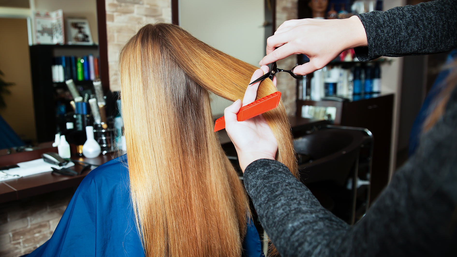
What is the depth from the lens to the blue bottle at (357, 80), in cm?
340.6
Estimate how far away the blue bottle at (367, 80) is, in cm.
360.4
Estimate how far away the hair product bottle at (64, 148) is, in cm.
164.9
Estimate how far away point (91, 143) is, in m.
1.670
